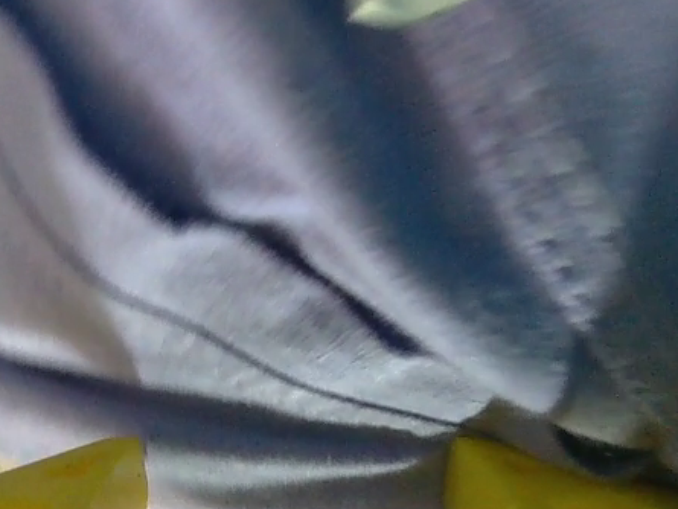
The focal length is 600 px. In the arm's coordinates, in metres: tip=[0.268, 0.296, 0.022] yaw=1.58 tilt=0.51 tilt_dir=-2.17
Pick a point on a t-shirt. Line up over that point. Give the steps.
T-shirt: pixel (124, 192)
Where the gripper would land: (309, 450)
Gap right in the picture ~ -0.028 m
Gap up in the picture ~ 0.042 m
Picture right, in the arm's axes = (cos(yaw), sin(yaw)) = (cos(1.58), sin(1.58)) = (-0.009, 1.000)
Picture up, in the arm's axes = (-sin(yaw), cos(yaw)) = (-1.000, -0.009)
Move = gap right * picture right + gap up * picture up = -0.028 * (-0.009, 1.000) + 0.042 * (-1.000, -0.009) = (-0.042, -0.028) m
Target = tip + move = (0.268, 0.296) + (-0.042, -0.028) = (0.226, 0.268) m
Length of the move = sqrt((-0.042)**2 + (-0.028)**2) = 0.050 m
Lined up to begin with (within 0.02 m)? 0.050 >= 0.02, so no
